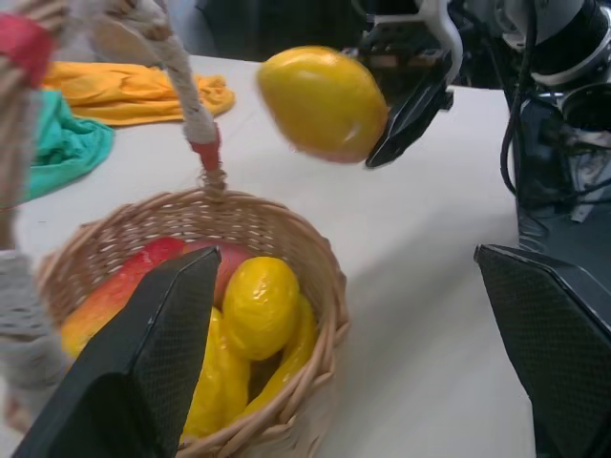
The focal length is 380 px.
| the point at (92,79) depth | 0.65m |
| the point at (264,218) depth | 0.29m |
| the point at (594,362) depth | 0.06m |
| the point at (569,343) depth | 0.07m |
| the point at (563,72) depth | 0.28m |
